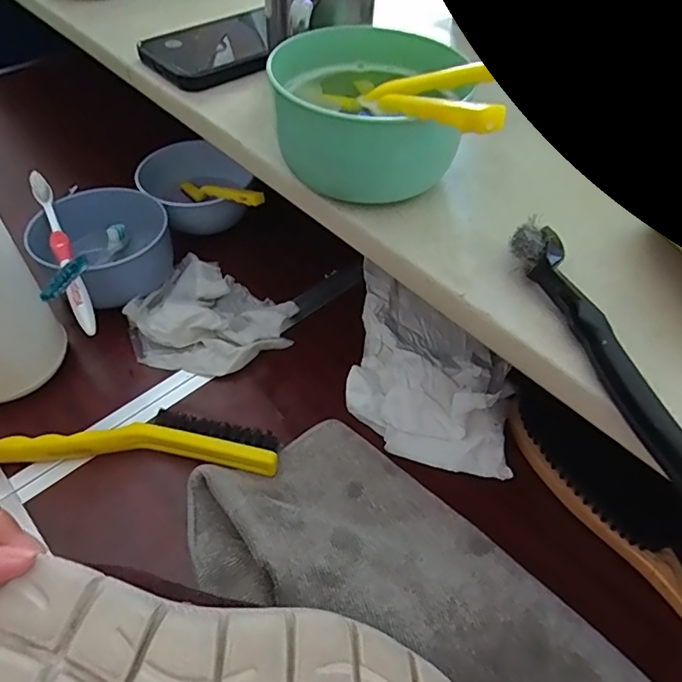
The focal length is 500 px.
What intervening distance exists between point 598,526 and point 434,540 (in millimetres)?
111

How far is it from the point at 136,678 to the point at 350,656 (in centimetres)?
8.3

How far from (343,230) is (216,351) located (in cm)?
16.6

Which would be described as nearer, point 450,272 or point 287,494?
point 450,272

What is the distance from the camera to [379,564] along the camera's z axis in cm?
28.1

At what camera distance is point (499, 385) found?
0.382 metres

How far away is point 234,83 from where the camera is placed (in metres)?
0.369

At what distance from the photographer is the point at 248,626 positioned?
20.5 cm

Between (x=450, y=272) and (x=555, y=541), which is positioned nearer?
(x=450, y=272)

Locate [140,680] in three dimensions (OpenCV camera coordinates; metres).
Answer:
(-0.074, 0.126, 0.187)

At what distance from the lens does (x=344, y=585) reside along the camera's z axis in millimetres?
270

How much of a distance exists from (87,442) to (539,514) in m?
0.311

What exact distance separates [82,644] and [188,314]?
0.808 feet

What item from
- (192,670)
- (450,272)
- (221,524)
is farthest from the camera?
(221,524)

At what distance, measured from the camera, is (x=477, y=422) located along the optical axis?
36.0 centimetres

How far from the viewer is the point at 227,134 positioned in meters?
0.332

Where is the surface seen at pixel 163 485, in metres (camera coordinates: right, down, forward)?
(-0.119, 0.097, 0.337)

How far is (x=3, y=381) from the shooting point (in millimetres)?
351

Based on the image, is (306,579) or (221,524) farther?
(221,524)

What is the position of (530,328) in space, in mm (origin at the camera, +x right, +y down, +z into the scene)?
(89, -6, 236)

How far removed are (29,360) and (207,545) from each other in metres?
0.185

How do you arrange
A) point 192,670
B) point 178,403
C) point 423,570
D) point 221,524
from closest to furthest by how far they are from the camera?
point 192,670 < point 423,570 < point 221,524 < point 178,403

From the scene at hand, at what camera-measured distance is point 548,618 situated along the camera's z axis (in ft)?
0.923
